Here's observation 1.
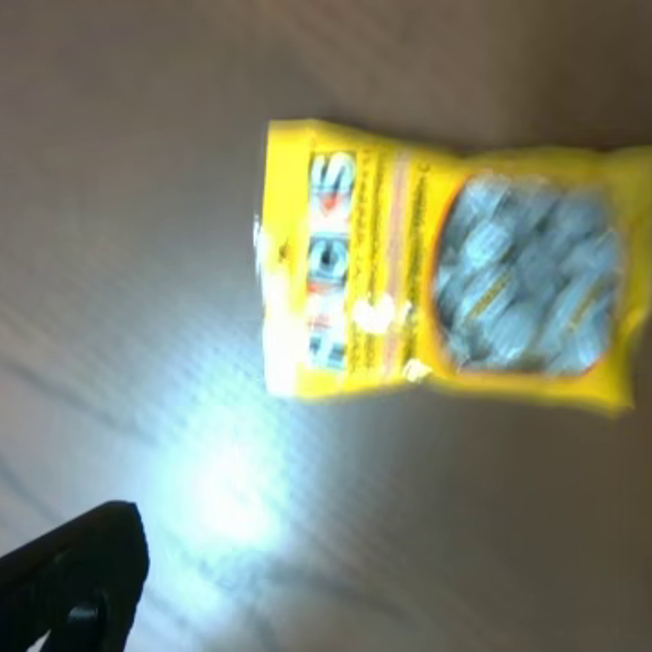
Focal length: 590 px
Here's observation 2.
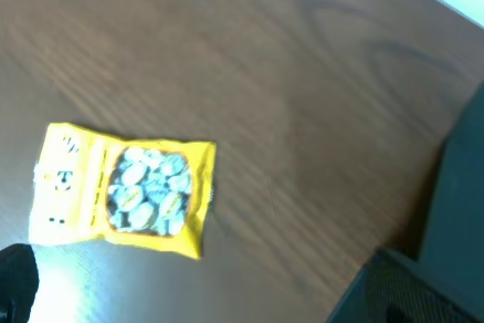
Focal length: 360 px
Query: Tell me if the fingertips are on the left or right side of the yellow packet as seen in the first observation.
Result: left
